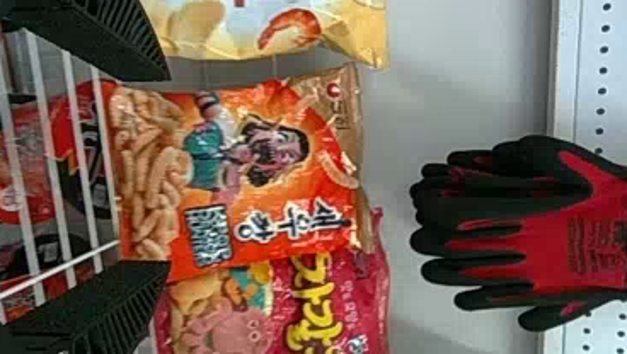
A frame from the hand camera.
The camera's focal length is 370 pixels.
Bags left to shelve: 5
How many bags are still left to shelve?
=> 5 bags
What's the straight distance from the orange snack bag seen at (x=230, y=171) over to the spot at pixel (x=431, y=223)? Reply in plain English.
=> The distance of the orange snack bag seen at (x=230, y=171) from the spot at pixel (x=431, y=223) is about 159 mm.
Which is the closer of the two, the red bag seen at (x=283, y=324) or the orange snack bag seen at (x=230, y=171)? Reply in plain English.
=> Weighing the red bag seen at (x=283, y=324) against the orange snack bag seen at (x=230, y=171) for camera distance, the nearer is the orange snack bag.
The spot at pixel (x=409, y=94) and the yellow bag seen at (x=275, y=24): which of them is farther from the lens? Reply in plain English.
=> Given the spot at pixel (x=409, y=94) and the yellow bag seen at (x=275, y=24), the farther one from the lens is the spot at pixel (x=409, y=94).
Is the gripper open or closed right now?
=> The gripper is open, with its two black fingers apart.
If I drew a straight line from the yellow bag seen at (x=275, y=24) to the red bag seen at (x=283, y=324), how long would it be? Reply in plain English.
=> In the real scene, the yellow bag seen at (x=275, y=24) and the red bag seen at (x=283, y=324) are separated by 264 mm, point to point.
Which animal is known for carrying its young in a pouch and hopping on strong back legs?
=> The kangaroo
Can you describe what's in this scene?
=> The view is turned sideways and shows several colourful snack bags with Korean writing, including an orange one in the middle with a bearded character on it. Gloves are at the right near a perforated white strip, and white wire bars with more red packaging behind them are at the left. Two black gripper fingers reach in from the left.
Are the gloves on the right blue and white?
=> No, the gloves on the right are red and black.
